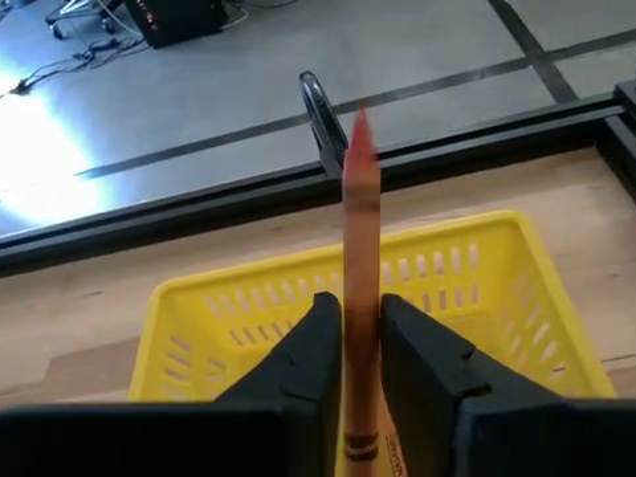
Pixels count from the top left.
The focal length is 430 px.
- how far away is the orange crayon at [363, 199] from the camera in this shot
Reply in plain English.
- Close to 9.0 cm.
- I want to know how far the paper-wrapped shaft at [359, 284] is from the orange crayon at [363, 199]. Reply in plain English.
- About 1.8 cm.
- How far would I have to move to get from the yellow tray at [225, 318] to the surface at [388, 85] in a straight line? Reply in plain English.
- My estimate is 177.8 cm.
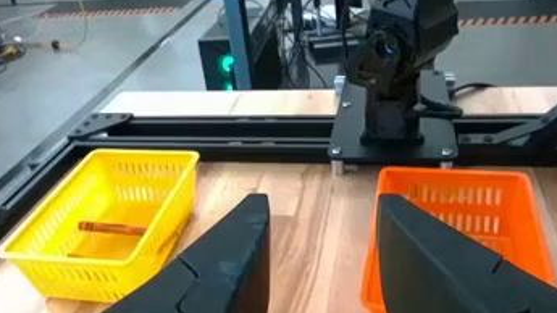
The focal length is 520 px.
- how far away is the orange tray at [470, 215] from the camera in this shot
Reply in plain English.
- Close to 42.5 cm.
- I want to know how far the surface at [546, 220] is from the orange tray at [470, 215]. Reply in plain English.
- About 7.2 cm.
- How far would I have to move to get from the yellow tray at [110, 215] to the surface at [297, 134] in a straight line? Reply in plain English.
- My estimate is 22.1 cm.
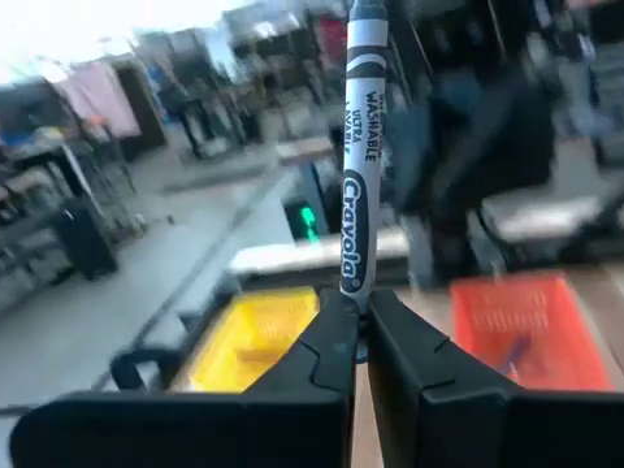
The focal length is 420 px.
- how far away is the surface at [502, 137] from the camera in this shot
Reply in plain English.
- Close to 19.6 cm.
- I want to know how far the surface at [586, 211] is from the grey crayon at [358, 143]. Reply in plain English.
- About 67.4 cm.
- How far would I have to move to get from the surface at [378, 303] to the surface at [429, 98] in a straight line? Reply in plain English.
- My estimate is 17.2 cm.
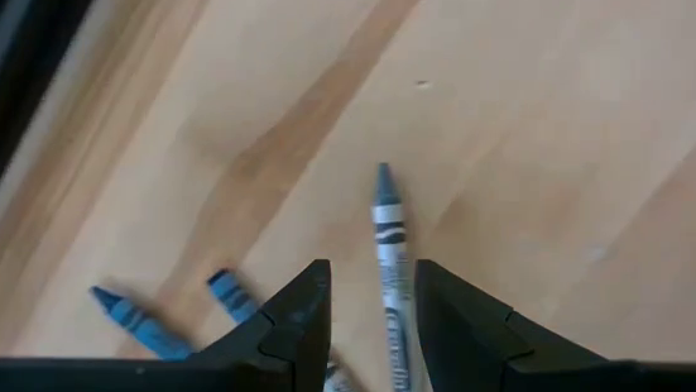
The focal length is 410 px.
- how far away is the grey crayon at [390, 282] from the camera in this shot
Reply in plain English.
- Close to 12.3 cm.
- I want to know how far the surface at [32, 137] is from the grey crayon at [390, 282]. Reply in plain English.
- About 13.7 cm.
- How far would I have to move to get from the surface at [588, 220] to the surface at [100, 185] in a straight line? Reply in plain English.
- My estimate is 15.8 cm.
